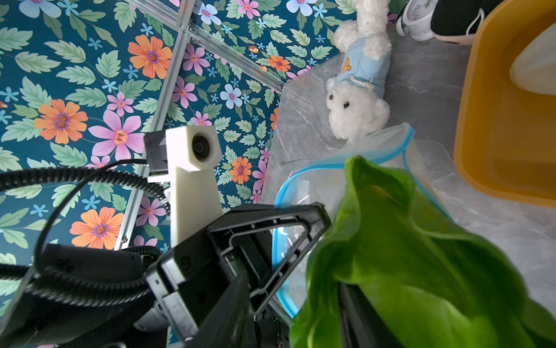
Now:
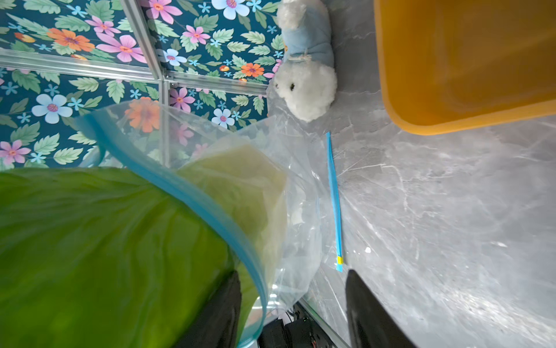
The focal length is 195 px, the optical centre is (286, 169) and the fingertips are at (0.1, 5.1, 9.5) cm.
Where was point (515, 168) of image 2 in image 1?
[530, 238]
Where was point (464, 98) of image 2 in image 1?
[504, 176]
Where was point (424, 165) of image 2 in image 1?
[452, 214]
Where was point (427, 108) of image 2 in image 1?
[481, 173]
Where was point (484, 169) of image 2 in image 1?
[505, 232]
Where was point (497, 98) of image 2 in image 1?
[530, 186]
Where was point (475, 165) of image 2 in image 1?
[498, 227]
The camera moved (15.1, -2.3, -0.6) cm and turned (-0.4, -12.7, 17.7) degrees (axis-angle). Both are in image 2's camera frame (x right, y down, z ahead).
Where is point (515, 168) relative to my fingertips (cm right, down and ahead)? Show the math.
Same point in image 1: (530, 238)
Lens distortion: small
With the camera's turn undone = (530, 238) rotated by (0.4, 12.7, -17.7) degrees = (703, 147)
Disparity in x = 703 - 515 = 188 px
Pixels from centre = 703 - 286 = 417 px
Depth = (focal length * move right - pixels from centre * move ahead) / disparity = (195 * 15.1 - 417 * (-0.6)) / 188 = (2944.5 - (-250.2)) / 188 = 3194.7 / 188 = 17.0 cm
Right of the camera ~ 20.1 cm
Down from the camera ~ 0.0 cm
From the fingertips = (right, down, depth) - fingertips = (20.1, 0.0, 17.0) - (0.1, 5.1, 9.5) = (20.0, -5.1, 7.5) cm
Would closing now pinch that exact spot? no
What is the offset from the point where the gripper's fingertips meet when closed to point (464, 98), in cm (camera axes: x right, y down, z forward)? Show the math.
Same point in image 1: (504, 176)
Lens distortion: small
With the camera's turn undone = (504, 176) rotated by (0.4, 12.7, -17.7) degrees = (623, 78)
Disparity in x = 623 - 464 = 159 px
Pixels from centre = 623 - 286 = 337 px
Depth = (focal length * move right - pixels from centre * move ahead) / disparity = (195 * 15.1 - 337 * (-0.6)) / 159 = (2944.5 - (-202.2)) / 159 = 3146.7 / 159 = 19.8 cm
Right of the camera ~ 18.2 cm
Down from the camera ~ -6.7 cm
From the fingertips = (right, down, depth) - fingertips = (18.2, -6.7, 19.8) - (0.1, 5.1, 9.5) = (18.1, -11.8, 10.3) cm
Would closing now pinch that exact spot? no
